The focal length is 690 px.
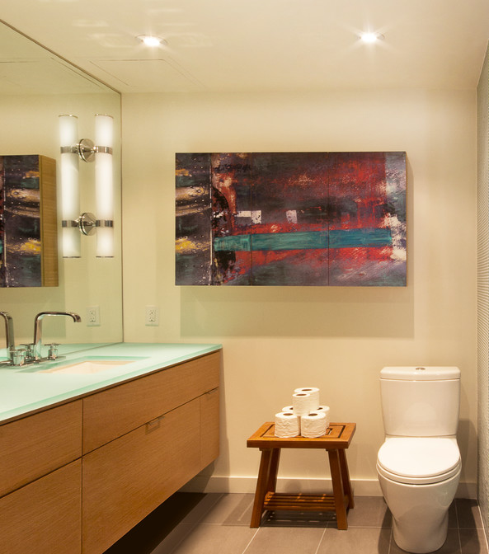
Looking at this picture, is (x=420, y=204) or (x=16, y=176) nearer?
(x=16, y=176)

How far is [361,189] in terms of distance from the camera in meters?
3.57

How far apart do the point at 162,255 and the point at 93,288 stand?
1.85 feet

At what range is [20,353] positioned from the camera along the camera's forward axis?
8.88 feet

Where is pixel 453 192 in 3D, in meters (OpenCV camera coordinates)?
(1.10, -0.44, 3.63)

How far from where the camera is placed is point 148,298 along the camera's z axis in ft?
12.7

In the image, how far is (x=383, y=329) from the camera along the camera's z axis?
3.64 meters

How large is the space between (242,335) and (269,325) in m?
0.16

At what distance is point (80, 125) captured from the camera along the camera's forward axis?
10.8 feet

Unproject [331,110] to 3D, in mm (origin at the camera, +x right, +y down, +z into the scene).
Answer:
(468, -893, 3737)

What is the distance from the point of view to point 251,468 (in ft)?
12.3

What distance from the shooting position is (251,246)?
11.9ft

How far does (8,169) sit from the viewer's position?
2.64 m

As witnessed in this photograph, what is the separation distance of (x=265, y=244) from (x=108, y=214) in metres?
0.82

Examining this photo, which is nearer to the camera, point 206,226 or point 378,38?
point 378,38

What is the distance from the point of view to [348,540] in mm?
3013

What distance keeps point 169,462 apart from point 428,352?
59.1 inches

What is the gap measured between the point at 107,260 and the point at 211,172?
2.36ft

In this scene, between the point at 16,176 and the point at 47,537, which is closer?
the point at 47,537

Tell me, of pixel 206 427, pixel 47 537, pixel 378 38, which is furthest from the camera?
pixel 206 427

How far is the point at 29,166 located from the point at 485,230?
2018mm

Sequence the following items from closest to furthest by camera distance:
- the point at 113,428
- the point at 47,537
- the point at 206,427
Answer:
the point at 47,537 → the point at 113,428 → the point at 206,427

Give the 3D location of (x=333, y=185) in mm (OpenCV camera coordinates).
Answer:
(461, -474, 3585)
